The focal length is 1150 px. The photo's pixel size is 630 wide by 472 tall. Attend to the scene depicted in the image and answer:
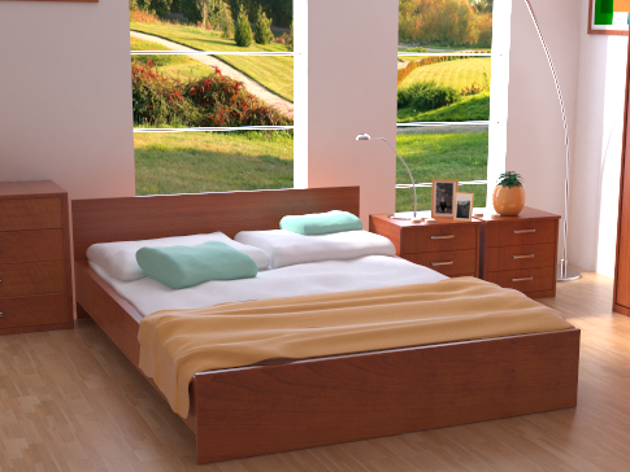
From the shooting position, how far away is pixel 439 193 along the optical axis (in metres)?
5.69

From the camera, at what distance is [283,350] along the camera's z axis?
3736 mm

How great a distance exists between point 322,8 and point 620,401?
267 cm

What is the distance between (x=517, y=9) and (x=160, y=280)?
274 centimetres

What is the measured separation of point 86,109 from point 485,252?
6.66 ft

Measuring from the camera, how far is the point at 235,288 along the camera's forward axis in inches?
183

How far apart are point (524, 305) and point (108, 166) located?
2.28 m

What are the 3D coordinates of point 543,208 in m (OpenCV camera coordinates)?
(1.32, -0.16, 6.58)

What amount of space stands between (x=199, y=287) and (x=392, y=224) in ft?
4.09

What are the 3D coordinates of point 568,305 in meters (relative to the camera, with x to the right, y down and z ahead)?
(1.27, 0.35, 5.69)

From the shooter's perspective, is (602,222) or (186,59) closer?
(602,222)

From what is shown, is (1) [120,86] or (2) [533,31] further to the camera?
(2) [533,31]

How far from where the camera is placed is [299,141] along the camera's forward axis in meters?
6.07

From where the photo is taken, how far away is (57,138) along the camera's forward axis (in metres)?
5.51

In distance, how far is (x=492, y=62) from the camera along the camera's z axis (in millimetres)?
6495

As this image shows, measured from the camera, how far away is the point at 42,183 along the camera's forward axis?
213 inches

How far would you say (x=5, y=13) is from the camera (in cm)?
533

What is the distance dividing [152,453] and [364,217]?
8.78ft

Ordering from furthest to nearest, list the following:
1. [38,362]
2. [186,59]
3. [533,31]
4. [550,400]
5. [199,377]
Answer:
[186,59], [533,31], [38,362], [550,400], [199,377]

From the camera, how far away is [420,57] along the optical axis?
814cm

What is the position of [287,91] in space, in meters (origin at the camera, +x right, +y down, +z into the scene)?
(-0.18, -1.00, 8.04)

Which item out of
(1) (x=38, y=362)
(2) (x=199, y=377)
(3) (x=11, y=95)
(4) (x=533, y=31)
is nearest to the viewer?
(2) (x=199, y=377)
